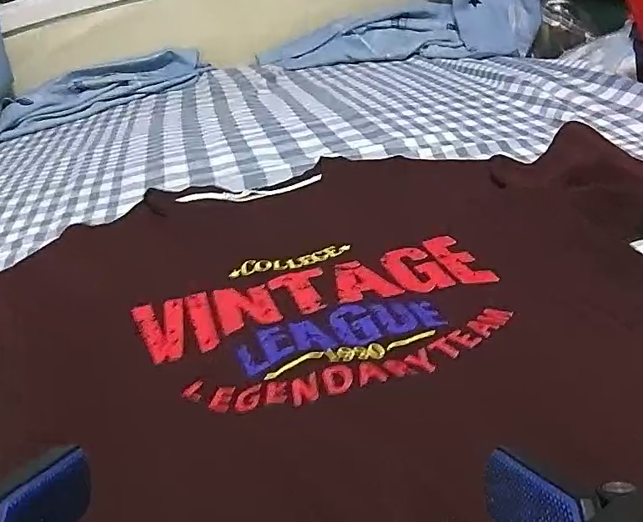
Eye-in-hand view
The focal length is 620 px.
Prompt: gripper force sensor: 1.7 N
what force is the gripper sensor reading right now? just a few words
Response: 1.7 newtons

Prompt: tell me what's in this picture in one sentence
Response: a dark maroon top with printed lettering is spread out on a checkered sheet, with some light blue clothing lying behind it.

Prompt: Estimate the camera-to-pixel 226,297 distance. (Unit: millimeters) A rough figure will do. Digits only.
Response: 498

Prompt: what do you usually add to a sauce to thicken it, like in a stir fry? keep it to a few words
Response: a cornstarch slurry

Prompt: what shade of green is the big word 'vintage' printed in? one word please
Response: red

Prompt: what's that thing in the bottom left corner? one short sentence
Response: it's a gripper finger with a blue textured pad.

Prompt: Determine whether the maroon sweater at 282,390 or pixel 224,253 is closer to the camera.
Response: maroon sweater at 282,390

